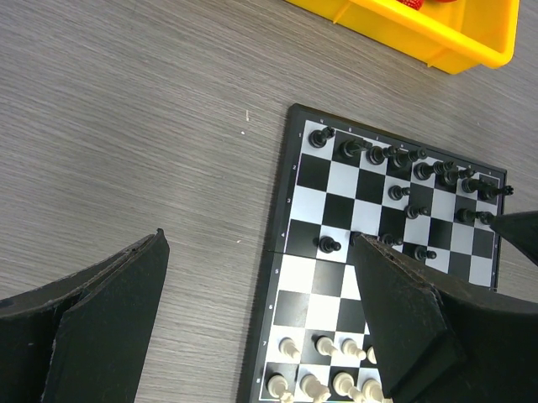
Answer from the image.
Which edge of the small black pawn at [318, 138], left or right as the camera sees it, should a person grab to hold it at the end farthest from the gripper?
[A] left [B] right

[B]

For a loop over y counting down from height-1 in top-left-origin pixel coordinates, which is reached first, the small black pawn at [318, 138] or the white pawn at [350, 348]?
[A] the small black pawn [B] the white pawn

[B]

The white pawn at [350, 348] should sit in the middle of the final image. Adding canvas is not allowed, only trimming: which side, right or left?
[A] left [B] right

[A]

